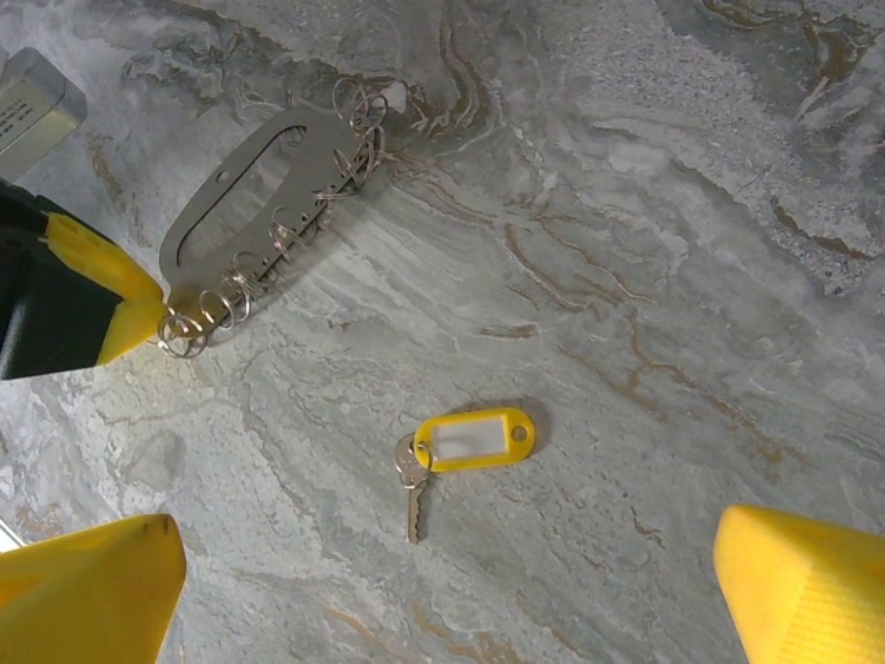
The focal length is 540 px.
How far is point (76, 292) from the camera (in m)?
0.22
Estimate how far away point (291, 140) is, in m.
0.30
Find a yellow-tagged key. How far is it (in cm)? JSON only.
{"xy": [480, 439], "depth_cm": 21.2}
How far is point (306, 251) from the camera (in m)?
0.27
